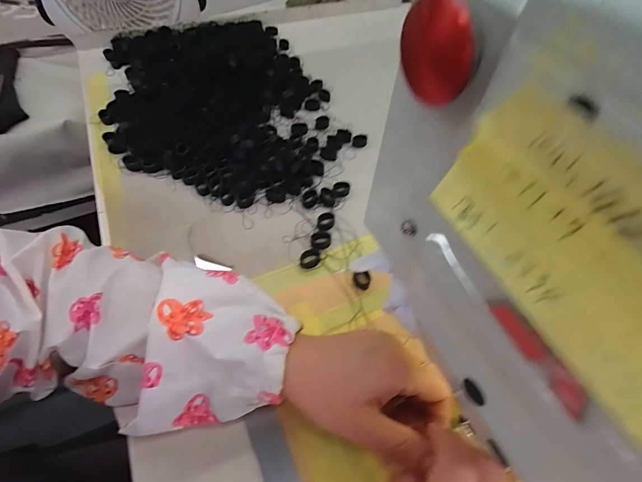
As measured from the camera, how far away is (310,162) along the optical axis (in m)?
0.40

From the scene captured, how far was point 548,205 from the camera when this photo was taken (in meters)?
0.08

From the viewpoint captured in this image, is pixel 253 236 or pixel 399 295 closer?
pixel 399 295

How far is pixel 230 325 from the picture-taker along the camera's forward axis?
218mm

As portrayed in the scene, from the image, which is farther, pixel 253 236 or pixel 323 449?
pixel 253 236

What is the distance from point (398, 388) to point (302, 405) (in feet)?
0.19

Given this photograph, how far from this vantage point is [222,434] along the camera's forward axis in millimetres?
246

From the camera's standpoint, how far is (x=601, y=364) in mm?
71

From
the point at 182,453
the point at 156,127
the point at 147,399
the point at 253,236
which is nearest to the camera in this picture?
the point at 147,399

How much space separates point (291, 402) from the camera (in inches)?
8.32

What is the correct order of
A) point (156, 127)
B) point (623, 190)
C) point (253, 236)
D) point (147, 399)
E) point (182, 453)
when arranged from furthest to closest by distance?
point (156, 127)
point (253, 236)
point (182, 453)
point (147, 399)
point (623, 190)

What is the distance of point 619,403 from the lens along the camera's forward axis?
2.70 inches

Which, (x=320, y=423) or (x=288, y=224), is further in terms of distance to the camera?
(x=288, y=224)

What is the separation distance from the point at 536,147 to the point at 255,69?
0.48 meters

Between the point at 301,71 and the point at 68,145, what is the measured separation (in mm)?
404

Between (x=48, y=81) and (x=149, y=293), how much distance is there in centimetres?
61.0

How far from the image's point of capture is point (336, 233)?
344 mm

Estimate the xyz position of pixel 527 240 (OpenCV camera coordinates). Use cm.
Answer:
(4.8, 0.0, 8.1)

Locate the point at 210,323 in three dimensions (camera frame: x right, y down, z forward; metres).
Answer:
(-0.069, 0.051, 0.215)

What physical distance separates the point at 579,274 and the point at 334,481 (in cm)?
22.1

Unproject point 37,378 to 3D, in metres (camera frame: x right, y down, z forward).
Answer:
(-0.185, 0.089, 0.226)

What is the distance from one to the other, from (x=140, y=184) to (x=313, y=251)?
0.685 ft

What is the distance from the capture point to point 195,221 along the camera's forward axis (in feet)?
1.13
